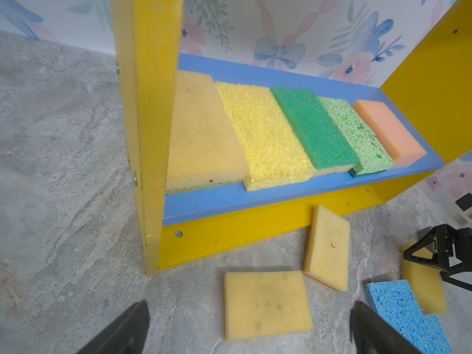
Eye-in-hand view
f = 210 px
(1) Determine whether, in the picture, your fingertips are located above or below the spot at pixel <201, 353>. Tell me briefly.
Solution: In the picture, the fingertips are above the spot at pixel <201, 353>.
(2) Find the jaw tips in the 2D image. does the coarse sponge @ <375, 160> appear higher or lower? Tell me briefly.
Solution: In the 2D image, the coarse sponge @ <375, 160> appears higher than the jaw tips.
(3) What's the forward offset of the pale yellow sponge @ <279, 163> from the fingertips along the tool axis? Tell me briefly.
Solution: 0.125 m more.
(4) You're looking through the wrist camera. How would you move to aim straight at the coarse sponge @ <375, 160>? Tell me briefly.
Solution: Go 0.158 m right and 0.006 m up.
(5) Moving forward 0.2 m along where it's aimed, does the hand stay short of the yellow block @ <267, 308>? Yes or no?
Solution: no
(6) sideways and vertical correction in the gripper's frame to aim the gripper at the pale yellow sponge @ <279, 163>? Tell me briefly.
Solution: Shift 0.031 m right and 0.023 m up.
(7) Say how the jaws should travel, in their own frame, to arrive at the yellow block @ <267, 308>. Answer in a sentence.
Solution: The gripper should go 0.025 m right, 0.149 m down and 0.112 m forward.
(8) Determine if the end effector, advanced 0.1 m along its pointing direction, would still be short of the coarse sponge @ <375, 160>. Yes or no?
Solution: yes
